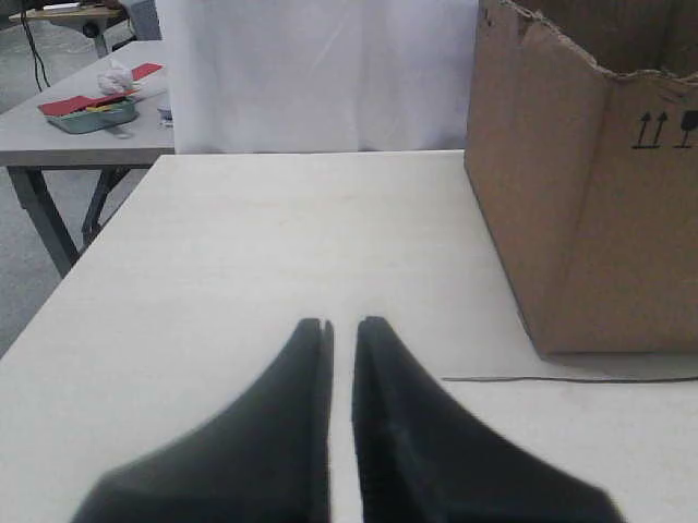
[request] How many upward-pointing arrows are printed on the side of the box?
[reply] Two
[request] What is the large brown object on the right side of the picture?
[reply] It is an open cardboard box.
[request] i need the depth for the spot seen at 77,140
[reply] approx. 86.3cm
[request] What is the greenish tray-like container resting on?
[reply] The table in the background
